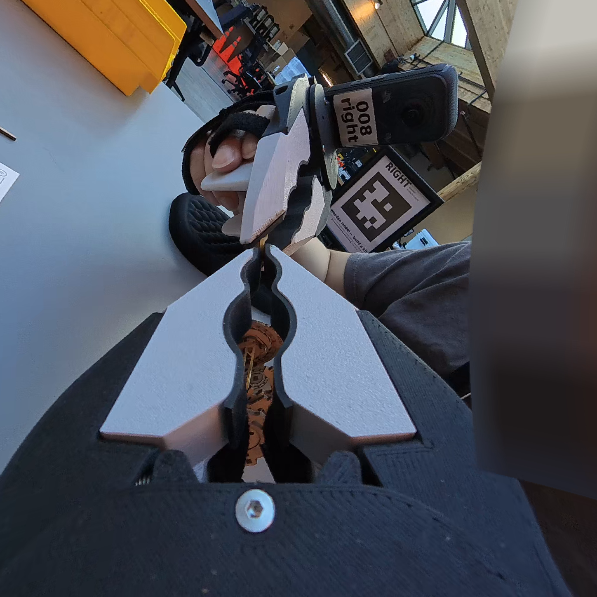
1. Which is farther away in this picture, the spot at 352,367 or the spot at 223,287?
spot at 223,287
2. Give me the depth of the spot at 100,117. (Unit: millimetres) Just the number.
339
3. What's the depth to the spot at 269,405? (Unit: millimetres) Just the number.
193
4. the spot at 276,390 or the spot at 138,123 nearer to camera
spot at 276,390
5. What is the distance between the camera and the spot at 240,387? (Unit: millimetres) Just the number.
74
